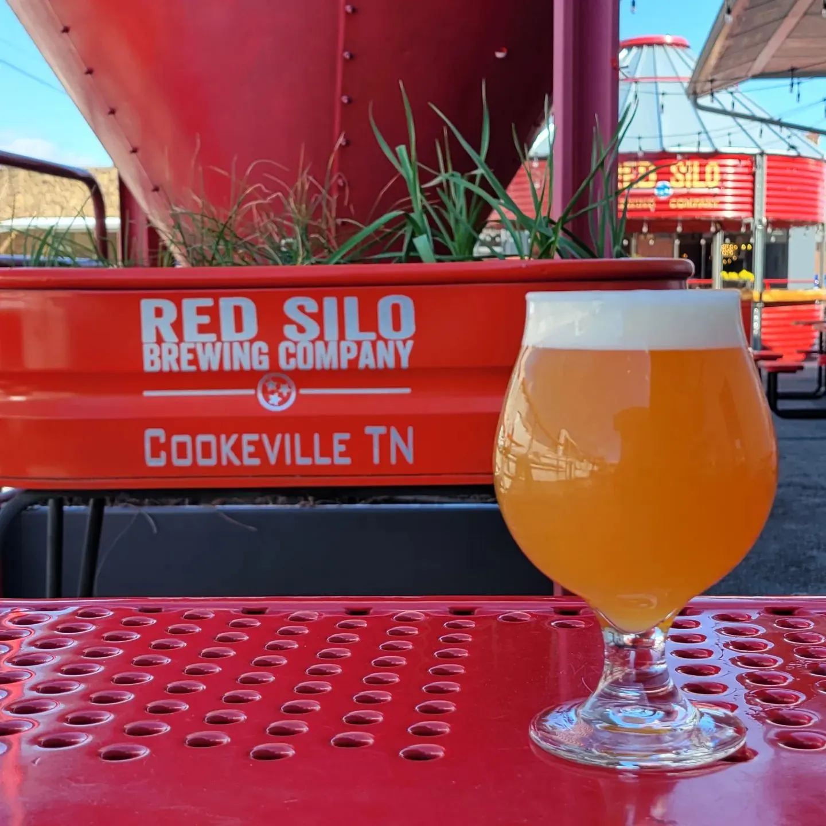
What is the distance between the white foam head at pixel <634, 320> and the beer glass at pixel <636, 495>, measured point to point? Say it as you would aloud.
six centimetres
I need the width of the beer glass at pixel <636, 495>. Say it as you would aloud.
nine centimetres
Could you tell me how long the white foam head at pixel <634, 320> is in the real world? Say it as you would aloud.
seven centimetres
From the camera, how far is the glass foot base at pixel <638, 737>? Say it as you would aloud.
forty-nine centimetres
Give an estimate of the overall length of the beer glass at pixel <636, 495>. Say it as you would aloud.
sixteen centimetres
